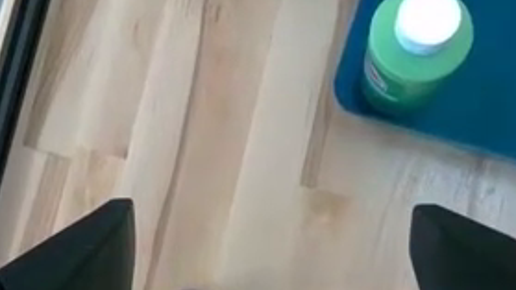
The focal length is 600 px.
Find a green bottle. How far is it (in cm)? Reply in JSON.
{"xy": [422, 24], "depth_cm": 26.8}
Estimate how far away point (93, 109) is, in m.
0.467
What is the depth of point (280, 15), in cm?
45.0
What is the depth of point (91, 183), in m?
0.460
